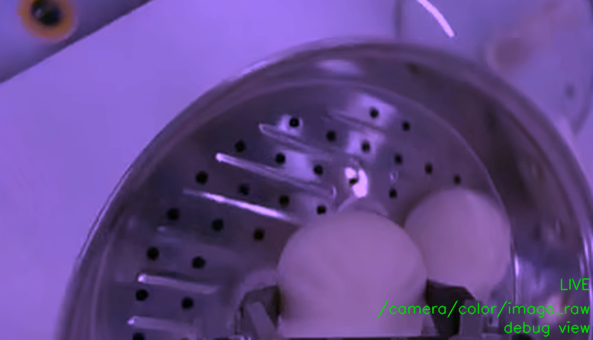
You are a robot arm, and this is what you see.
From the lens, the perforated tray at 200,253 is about 10.2 in away.
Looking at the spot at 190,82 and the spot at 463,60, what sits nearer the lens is the spot at 463,60.
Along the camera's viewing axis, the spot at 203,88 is 16.3 in out.
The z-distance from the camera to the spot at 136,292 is 9.7 in.
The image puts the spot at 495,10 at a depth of 20.0 in.
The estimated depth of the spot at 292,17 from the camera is 17.3 in.
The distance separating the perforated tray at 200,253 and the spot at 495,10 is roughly 17.2 in.
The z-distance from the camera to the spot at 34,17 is 33.2 in.
